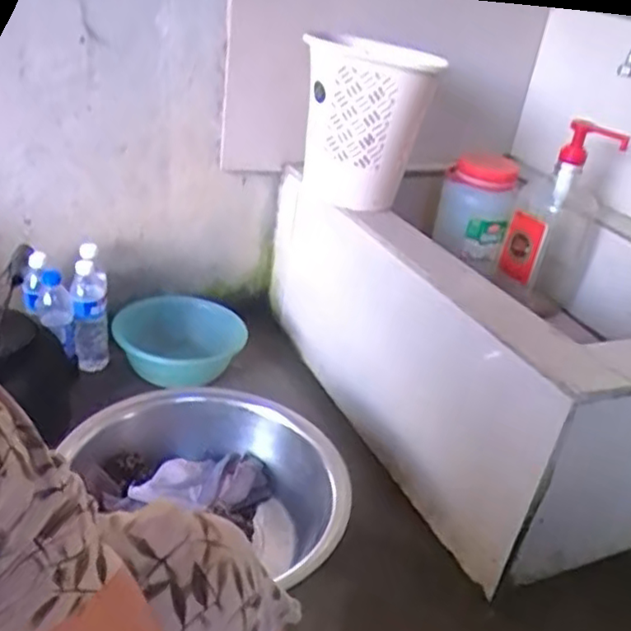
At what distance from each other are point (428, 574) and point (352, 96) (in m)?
0.78

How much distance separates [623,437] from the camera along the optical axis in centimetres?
92.0

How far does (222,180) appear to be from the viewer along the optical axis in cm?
141.3

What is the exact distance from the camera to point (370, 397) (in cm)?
123.1

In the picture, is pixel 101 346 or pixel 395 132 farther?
pixel 101 346

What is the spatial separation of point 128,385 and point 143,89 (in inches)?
22.83

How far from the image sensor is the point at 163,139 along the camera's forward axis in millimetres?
1310

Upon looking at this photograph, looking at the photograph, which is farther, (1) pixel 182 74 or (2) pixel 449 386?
(1) pixel 182 74

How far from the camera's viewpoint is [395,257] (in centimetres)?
108.3

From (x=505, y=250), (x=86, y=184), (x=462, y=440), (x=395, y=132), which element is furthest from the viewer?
(x=505, y=250)

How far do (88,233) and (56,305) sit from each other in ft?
0.67

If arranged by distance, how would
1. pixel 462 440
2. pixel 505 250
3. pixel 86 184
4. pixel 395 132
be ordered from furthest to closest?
pixel 505 250, pixel 86 184, pixel 395 132, pixel 462 440

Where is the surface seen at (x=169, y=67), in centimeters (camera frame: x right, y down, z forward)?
(-27.1, -45.8, 122.2)

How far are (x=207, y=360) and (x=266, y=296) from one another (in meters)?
0.33

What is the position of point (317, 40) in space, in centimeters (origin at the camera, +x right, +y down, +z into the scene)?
(0.3, -45.2, 108.7)

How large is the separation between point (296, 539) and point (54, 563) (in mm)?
740

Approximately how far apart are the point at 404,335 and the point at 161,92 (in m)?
0.65

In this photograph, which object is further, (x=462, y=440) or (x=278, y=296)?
(x=278, y=296)

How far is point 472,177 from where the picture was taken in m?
1.49

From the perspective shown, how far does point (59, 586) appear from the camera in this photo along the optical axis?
12.10 inches

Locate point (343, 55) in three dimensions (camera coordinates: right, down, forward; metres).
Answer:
(0.048, -0.435, 1.104)

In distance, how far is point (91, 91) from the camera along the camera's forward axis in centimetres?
121.8

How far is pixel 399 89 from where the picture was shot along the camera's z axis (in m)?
1.13
